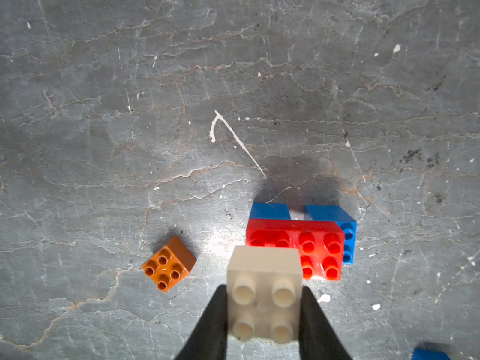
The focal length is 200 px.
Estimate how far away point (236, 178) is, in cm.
17.8
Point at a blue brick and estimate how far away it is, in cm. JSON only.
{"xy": [259, 213], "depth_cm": 16.2}
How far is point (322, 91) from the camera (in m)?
0.166
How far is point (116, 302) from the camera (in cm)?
19.9
